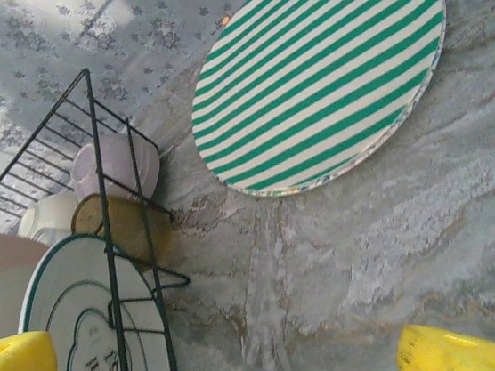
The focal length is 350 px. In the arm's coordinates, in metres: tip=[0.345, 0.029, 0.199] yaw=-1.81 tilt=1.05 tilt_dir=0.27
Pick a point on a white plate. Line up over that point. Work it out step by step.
White plate: pixel (67, 298)
Spot straight below the gripper: (409, 355)
Offset right in the image ≈ -0.172 m
Offset up in the image ≈ 0.040 m
Image right, in the arm's axes = (cos(yaw), sin(yaw)) = (cos(-1.81), sin(-1.81)) = (-0.237, -0.972)
Image up, in the arm's axes = (-sin(yaw), cos(yaw)) = (0.972, -0.237)
Move = offset right × image right + offset up × image up = -0.172 × (-0.237, -0.972) + 0.040 × (0.972, -0.237) = (0.080, 0.158) m
Goal = tip + move = (0.345, 0.029) + (0.080, 0.158) = (0.425, 0.187) m
Distance to move = √(0.080² + 0.158²) = 0.177 m
Lined up to begin with (within 0.02 m)? 0.177 ≥ 0.02, so no
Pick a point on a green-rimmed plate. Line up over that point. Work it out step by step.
Green-rimmed plate: pixel (308, 82)
Spot straight below the gripper: (409, 355)
Offset right in the image ≈ -0.030 m
Offset up in the image ≈ 0.232 m
Image right, in the arm's axes = (cos(yaw), sin(yaw)) = (cos(-1.81), sin(-1.81)) = (-0.237, -0.972)
Image up, in the arm's axes = (-sin(yaw), cos(yaw)) = (0.972, -0.237)
Move = offset right × image right + offset up × image up = -0.030 × (-0.237, -0.972) + 0.232 × (0.972, -0.237) = (0.233, -0.026) m
Goal = tip + move = (0.345, 0.029) + (0.233, -0.026) = (0.578, 0.003) m
Distance to move = √(0.233² + (-0.026)²) = 0.234 m
Lined up to begin with (within 0.02 m)? 0.234 ≥ 0.02, so no
